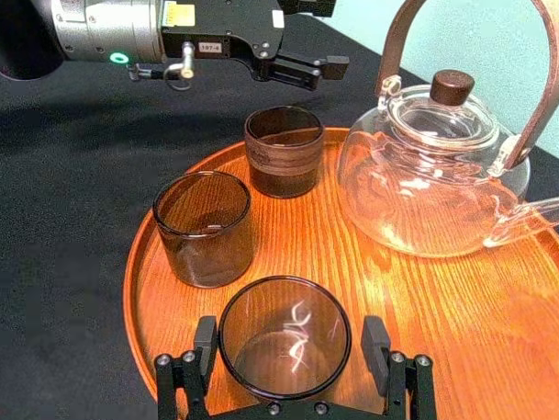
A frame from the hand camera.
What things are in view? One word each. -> Teapot, cups, tray, grippers, table, wall
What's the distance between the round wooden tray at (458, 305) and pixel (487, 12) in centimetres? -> about 36.2 cm
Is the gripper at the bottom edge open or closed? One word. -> Open
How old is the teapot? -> I can't tell the teapot's age from a photo.
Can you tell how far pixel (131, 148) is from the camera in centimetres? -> about 40.5 cm
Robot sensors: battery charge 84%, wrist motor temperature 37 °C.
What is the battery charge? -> The battery charge is 84%.
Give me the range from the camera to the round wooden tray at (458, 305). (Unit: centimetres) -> about 25.4 cm
